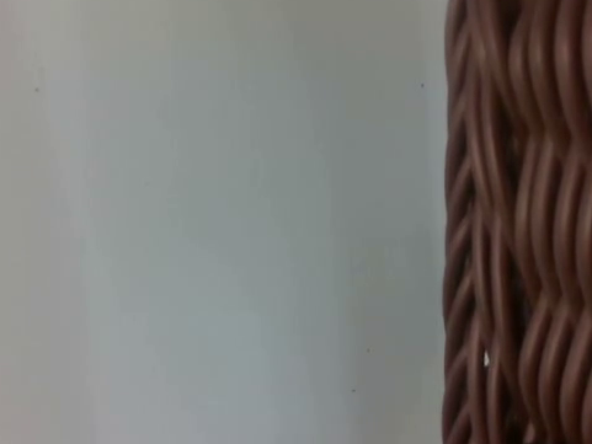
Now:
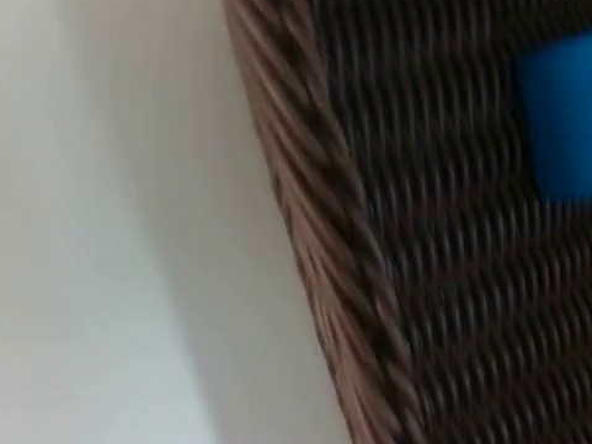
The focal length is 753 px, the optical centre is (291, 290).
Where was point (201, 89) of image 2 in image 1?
out of view
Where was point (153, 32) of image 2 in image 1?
out of view
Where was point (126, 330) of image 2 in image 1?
out of view
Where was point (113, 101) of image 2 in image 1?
out of view
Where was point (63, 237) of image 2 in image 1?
out of view
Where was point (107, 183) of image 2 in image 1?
out of view
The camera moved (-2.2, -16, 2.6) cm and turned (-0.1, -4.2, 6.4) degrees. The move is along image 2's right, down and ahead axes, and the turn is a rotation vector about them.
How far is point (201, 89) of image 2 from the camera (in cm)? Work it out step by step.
Match in image 1: out of view, so can't triangulate
Estimated depth ≈ 21.9 cm
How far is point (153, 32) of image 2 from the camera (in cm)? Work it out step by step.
Match in image 1: out of view, so can't triangulate
Estimated depth ≈ 21.2 cm
